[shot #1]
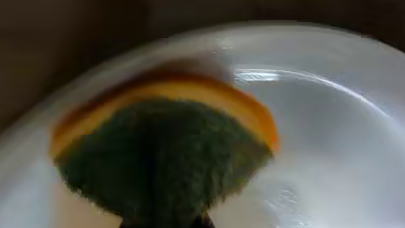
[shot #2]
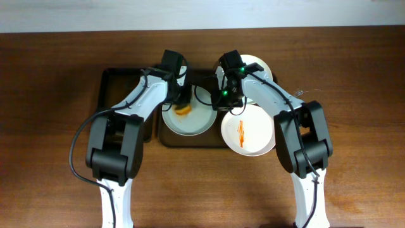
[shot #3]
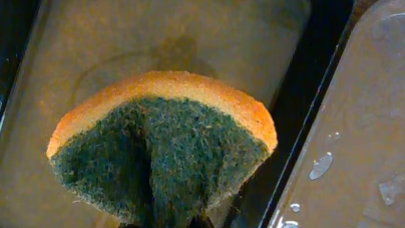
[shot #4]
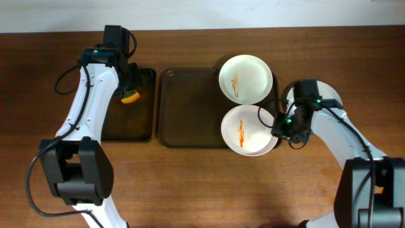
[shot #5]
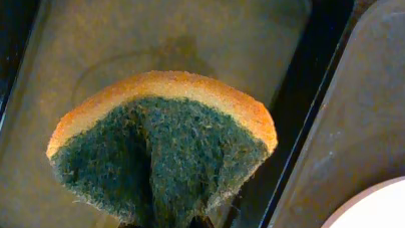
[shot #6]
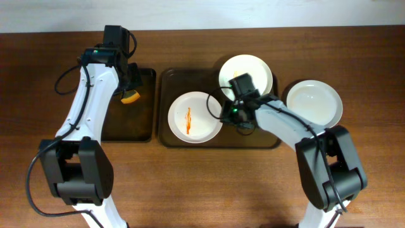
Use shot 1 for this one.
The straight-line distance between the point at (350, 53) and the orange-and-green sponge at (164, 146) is 0.075 m.
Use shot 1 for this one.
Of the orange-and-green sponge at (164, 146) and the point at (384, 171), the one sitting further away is the point at (384, 171).
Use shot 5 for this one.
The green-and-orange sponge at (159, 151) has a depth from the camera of 0.073 m.
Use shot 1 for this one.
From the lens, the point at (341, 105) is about 0.119 m away.
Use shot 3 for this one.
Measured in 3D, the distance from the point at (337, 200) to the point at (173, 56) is 0.156 m.
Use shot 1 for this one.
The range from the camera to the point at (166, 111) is 0.089 m.
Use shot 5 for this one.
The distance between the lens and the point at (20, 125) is 0.219 m.
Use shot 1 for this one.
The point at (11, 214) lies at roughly 0.096 m from the camera.
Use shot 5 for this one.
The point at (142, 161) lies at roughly 0.079 m from the camera.
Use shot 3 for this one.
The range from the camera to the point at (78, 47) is 0.212 m.
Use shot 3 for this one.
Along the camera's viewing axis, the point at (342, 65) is 0.228 m out.
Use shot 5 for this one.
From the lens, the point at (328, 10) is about 0.202 m away.
